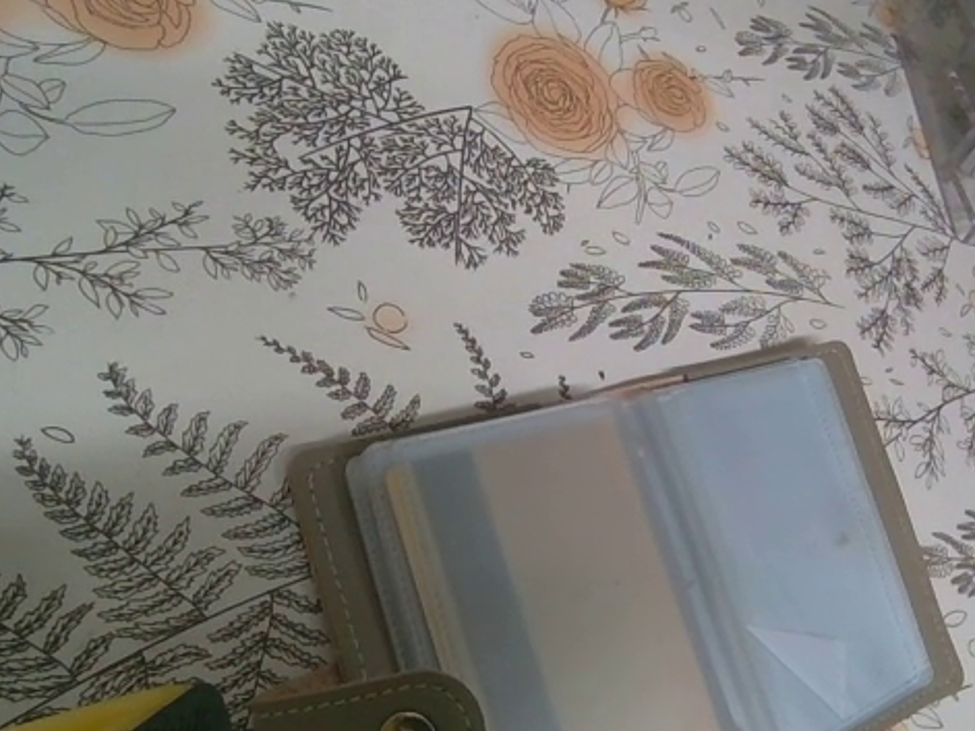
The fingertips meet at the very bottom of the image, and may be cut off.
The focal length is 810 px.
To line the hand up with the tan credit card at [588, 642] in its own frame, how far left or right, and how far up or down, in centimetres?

left: 0.5; down: 4.2

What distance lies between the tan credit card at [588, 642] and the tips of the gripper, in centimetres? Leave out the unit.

7.6

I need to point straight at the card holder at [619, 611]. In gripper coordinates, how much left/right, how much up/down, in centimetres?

right: 0.1; down: 4.0

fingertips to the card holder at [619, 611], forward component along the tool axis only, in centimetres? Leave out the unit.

7.0

